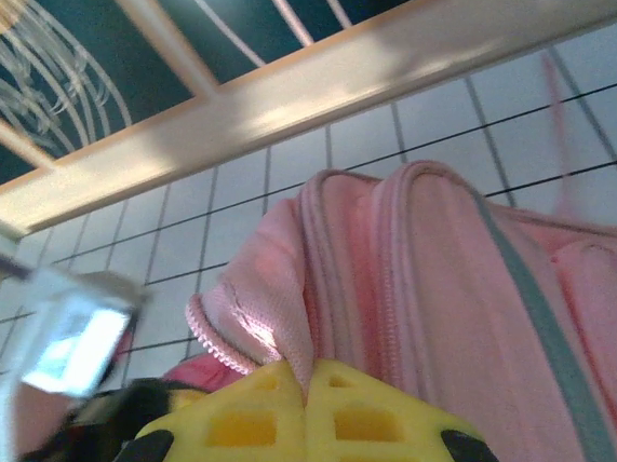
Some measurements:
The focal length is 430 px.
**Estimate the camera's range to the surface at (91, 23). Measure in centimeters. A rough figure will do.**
53 cm.

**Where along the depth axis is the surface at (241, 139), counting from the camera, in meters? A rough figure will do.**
0.70 m.

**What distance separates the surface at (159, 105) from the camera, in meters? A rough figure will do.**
0.64 m.

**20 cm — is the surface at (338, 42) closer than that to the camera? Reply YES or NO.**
NO.

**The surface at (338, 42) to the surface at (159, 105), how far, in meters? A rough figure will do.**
0.28 m.

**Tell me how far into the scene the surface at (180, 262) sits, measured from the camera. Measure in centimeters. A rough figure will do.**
62 cm.

